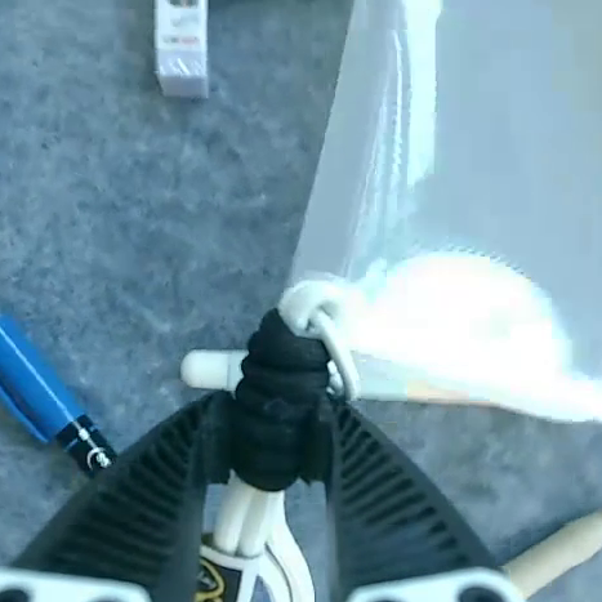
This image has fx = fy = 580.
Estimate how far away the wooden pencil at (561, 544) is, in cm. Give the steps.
Real span ≈ 1.3 cm
Edge pixels: (554, 533), (575, 565)
Span in pixels = √((575 - 554)² + (565 - 533)²) = 38 px
Depth = focal length × real span / span in pixels = 580 × 1.3 / 38 = 19.8 cm
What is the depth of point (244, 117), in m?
0.203
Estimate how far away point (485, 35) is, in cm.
21.5
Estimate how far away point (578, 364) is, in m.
0.199
